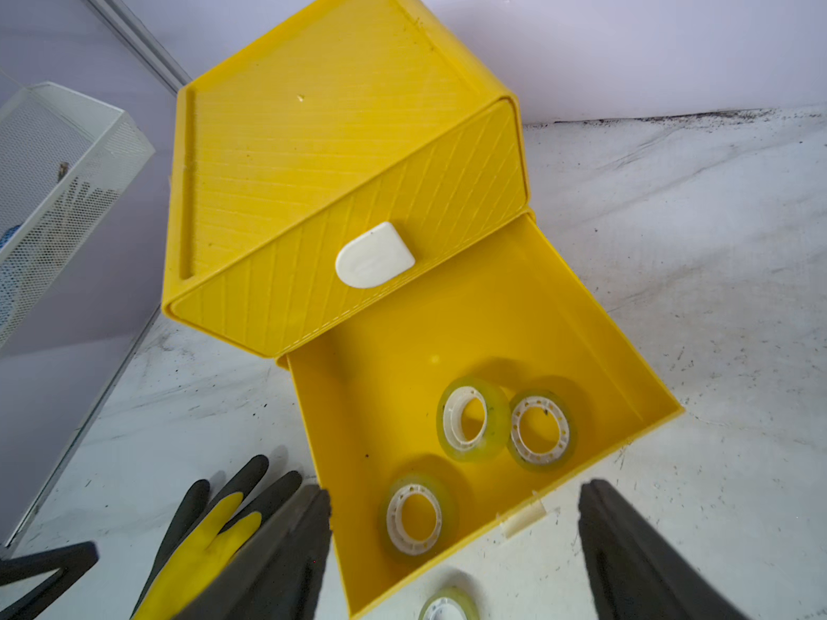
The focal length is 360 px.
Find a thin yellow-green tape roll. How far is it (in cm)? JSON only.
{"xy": [465, 447], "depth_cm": 21.5}
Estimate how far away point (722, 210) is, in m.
0.337
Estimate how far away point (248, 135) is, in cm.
21.5
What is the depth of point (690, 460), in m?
0.262
